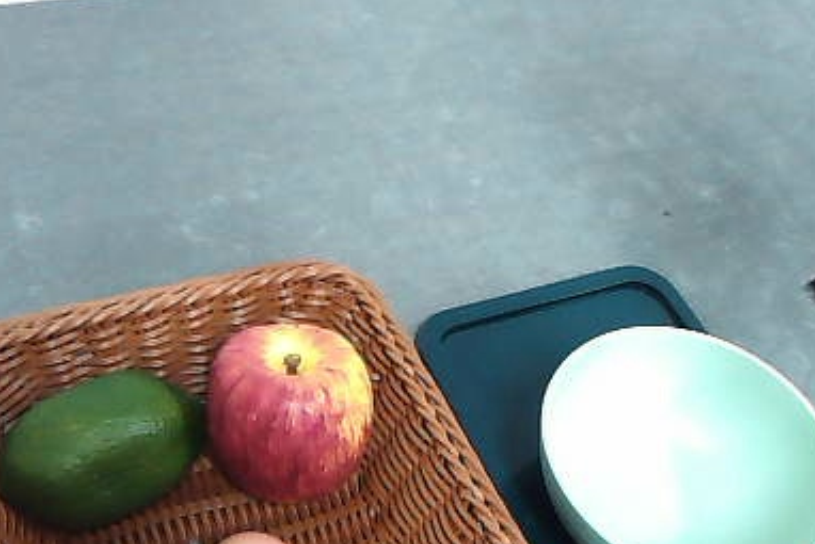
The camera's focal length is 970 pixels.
**Question:** After img = np.flipud(img), which side of the avocado is the apple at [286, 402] on, right or left? Return JSON.
**Answer:** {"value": "right"}

**Question:** Which side of the image has the avocado in it, right or left? Return JSON.
**Answer:** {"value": "left"}

